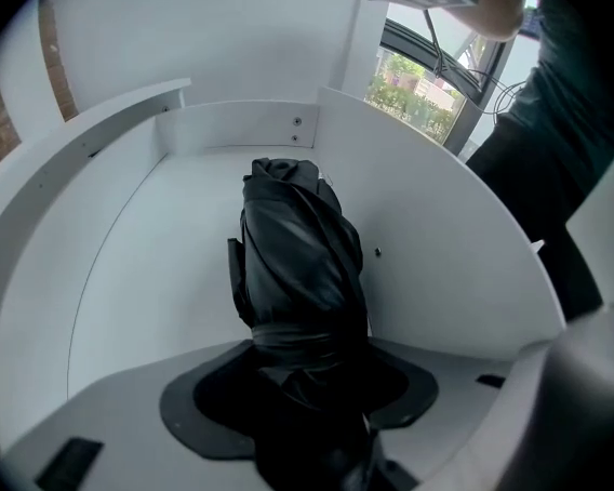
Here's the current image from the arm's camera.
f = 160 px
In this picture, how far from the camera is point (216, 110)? ~19.7 centimeters
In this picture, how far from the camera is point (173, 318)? ~9.1 centimeters
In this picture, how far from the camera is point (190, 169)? ~19.3 centimeters
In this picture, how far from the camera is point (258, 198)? ~9.6 centimeters
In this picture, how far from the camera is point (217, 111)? ~19.8 centimeters
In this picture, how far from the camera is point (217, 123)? ~21.0 centimeters
